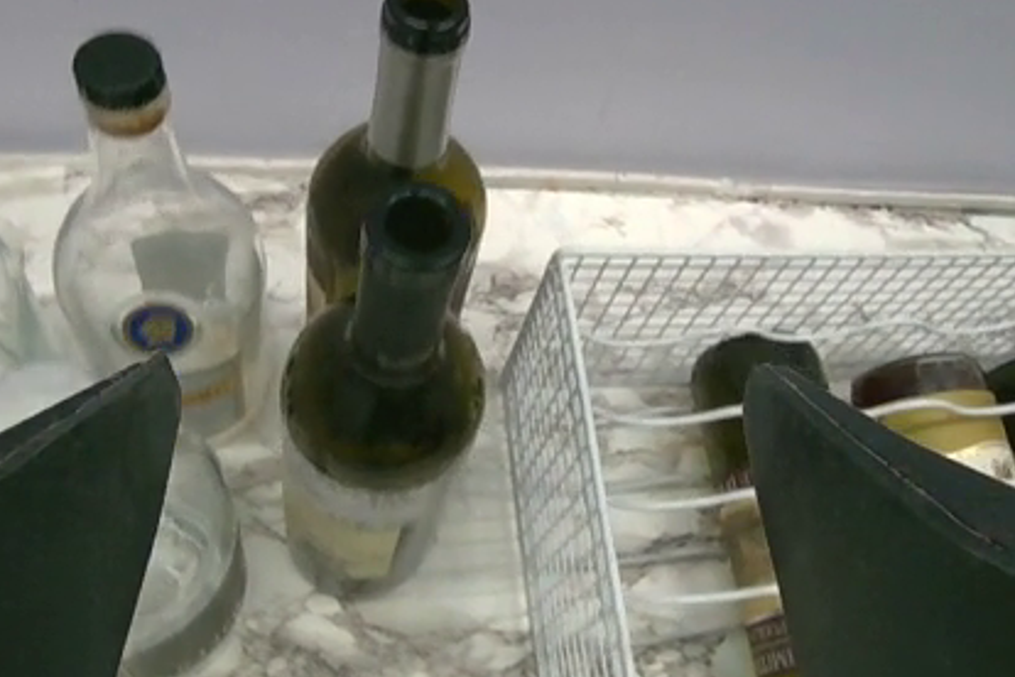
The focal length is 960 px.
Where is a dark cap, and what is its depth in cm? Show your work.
Pixel: (116, 67)
Opposite edges: (74, 71), (163, 71)
Size in pixels = 163 - 74 = 89 px
Physical size ≈ 2.8 cm
Distance = focal length · physical size / size in pixels = 960 · 2.8 / 89 = 30.2 cm
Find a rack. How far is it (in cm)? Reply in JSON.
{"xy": [972, 300], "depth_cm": 65.2}
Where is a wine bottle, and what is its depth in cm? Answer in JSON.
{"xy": [405, 143], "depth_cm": 34.2}
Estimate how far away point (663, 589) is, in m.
0.517
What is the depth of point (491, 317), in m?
0.585
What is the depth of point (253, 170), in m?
0.609
